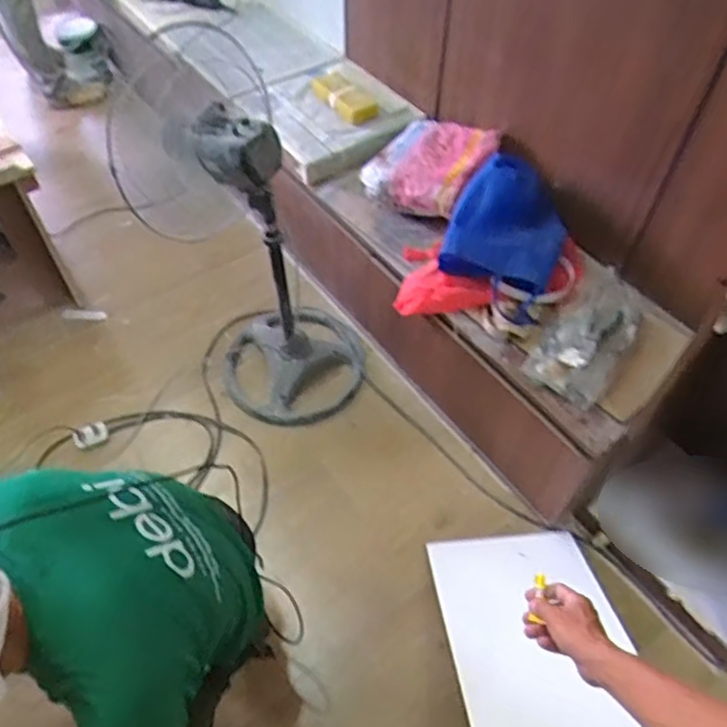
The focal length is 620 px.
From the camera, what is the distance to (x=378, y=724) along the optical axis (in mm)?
1273

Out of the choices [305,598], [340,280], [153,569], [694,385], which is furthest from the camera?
[340,280]

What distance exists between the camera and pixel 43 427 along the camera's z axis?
5.539ft

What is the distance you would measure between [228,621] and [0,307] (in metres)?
1.614

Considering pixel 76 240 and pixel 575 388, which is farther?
pixel 76 240

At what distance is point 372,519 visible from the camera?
5.117 ft

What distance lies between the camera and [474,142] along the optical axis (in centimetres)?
161.4

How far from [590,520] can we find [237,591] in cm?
98.7

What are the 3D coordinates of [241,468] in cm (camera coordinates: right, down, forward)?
(-33.2, 28.5, 167.5)

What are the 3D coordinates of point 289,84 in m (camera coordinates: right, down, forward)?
(-0.241, -0.905, 2.002)

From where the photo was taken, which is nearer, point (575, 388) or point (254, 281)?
point (575, 388)

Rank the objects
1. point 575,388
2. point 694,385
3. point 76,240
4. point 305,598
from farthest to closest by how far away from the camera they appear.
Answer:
point 76,240, point 305,598, point 575,388, point 694,385

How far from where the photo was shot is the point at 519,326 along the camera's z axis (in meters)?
1.385

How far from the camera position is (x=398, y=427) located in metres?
1.711

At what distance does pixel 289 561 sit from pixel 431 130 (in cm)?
118.3

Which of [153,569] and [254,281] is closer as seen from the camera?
[153,569]

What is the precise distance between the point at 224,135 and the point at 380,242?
0.525 metres

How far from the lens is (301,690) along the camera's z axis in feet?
4.252

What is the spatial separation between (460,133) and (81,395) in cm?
128.9

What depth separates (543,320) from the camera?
4.725ft

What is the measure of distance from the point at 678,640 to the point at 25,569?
1.387 meters

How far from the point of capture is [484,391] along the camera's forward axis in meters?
1.431

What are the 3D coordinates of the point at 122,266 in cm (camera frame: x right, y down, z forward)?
(-80.9, -32.5, 206.9)
